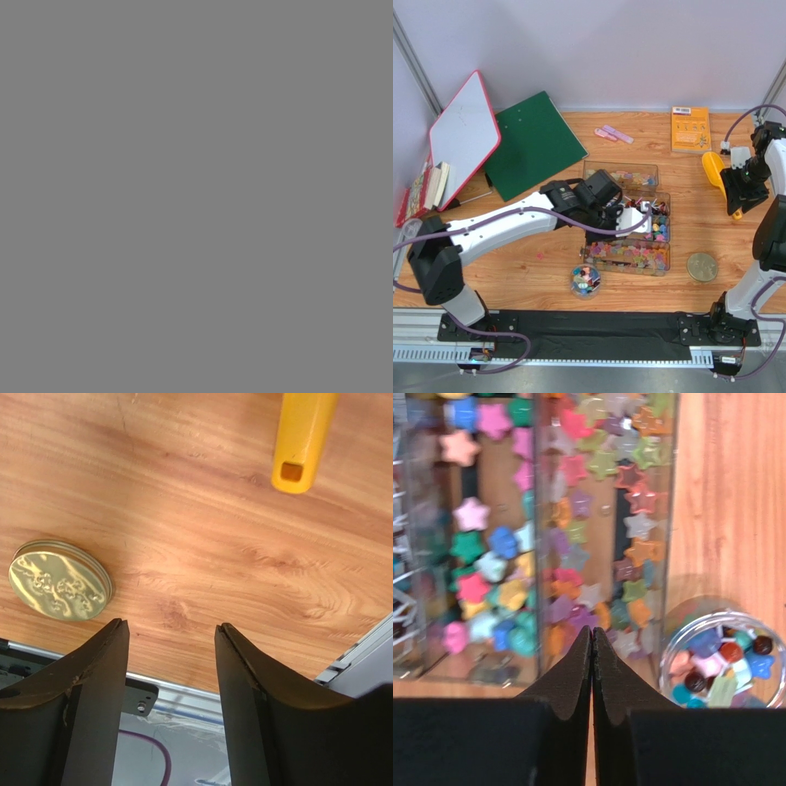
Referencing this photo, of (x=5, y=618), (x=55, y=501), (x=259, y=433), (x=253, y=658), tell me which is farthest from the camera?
(x=5, y=618)

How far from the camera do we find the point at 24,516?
0.817 feet

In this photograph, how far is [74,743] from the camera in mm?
69

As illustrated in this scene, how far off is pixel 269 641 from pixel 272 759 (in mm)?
270

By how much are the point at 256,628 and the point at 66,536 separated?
179 mm

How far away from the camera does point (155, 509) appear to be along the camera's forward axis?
0.237 metres

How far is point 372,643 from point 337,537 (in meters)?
0.156

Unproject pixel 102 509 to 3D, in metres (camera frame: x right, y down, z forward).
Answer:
(-0.065, -0.055, 0.240)

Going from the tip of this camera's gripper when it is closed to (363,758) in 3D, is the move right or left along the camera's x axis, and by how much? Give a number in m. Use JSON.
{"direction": "right", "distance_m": 0.030}

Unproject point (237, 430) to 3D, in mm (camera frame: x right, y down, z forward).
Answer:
(23, -88, 196)

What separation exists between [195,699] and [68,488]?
0.291m

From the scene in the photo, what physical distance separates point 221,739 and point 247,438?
0.408 metres

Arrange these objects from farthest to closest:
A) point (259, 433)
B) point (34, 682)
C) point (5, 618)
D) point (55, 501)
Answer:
1. point (5, 618)
2. point (55, 501)
3. point (259, 433)
4. point (34, 682)

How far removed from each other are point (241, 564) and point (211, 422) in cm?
10.6

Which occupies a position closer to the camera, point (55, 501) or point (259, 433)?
point (259, 433)

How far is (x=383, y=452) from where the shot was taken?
199 mm

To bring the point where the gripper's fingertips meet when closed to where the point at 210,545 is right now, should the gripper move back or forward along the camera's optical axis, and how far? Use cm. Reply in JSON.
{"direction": "forward", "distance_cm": 10.7}

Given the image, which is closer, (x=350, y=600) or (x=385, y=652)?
(x=350, y=600)

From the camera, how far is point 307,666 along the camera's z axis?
35.5 centimetres

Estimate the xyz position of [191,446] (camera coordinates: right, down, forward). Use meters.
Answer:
(-0.003, -0.083, 0.204)

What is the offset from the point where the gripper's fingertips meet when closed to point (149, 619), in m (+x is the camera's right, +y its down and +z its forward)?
(-0.033, 0.011, 0.173)

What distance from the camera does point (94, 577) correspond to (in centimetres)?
27.2

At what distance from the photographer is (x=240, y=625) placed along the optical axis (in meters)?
0.317

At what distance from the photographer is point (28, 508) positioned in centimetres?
24.3

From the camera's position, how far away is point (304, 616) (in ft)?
0.989

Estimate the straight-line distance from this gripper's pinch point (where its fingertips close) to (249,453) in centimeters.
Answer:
11.8

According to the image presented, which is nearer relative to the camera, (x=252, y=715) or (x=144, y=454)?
(x=252, y=715)
